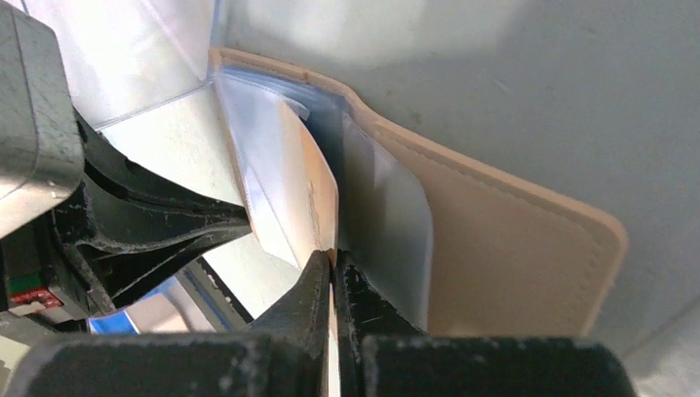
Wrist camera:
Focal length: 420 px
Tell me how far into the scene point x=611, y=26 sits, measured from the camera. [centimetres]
about 7.0 centimetres
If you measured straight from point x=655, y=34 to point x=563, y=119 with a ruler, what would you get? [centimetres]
about 2.0 centimetres
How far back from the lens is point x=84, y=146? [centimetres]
about 13.3 centimetres
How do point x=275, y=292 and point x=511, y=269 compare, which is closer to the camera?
point x=511, y=269
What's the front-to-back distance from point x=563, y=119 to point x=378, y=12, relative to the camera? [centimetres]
about 2.1 centimetres
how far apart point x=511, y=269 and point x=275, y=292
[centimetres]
about 18.1 centimetres
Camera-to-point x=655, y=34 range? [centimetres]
about 6.7 centimetres
